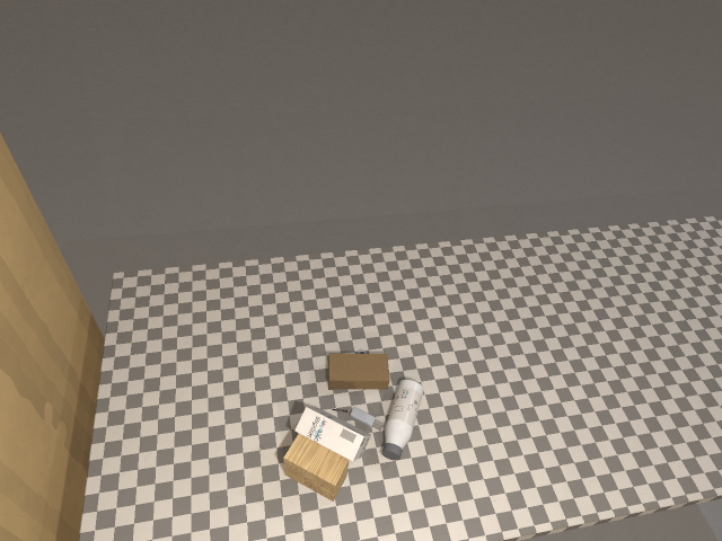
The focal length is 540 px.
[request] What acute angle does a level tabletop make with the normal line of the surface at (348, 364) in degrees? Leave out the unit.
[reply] 90
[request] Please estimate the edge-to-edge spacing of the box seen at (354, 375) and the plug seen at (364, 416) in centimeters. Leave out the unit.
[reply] 3.8
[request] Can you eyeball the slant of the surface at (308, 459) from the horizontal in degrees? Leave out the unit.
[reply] 0
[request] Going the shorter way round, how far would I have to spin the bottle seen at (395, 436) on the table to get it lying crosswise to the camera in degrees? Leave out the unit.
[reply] 72
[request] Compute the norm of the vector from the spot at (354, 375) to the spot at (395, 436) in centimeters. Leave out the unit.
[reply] 12.5
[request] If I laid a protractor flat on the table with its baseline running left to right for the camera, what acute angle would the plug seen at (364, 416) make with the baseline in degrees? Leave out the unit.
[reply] 27
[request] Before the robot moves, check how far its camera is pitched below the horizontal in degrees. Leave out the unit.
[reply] 49
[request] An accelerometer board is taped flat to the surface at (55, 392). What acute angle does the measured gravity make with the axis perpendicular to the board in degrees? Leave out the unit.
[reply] 90
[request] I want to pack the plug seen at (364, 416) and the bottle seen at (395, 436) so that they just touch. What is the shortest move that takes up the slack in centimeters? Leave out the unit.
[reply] 0.7
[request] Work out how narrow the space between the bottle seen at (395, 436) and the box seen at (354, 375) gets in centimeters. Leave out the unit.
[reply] 1.6
